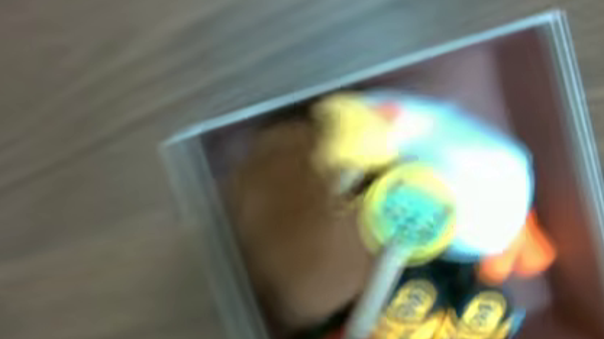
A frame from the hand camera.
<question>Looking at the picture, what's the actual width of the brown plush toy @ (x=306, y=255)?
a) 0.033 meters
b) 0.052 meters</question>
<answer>b</answer>
